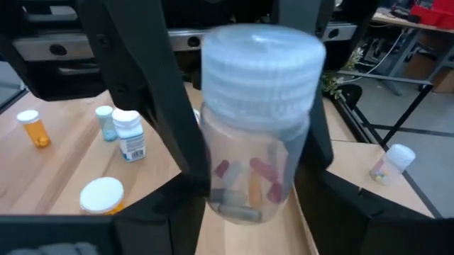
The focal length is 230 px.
Does the orange bottle seen at (29, 120) lie left or right of the jaws?
Answer: Left
How far ahead of the fingertips is the orange bottle seen at (29, 120), measured along the gripper's pointing direction?
Answer: Around 22.9 cm
i need the depth for the ribbed white cap seen at (264, 59)
Answer: Around 5.7 cm
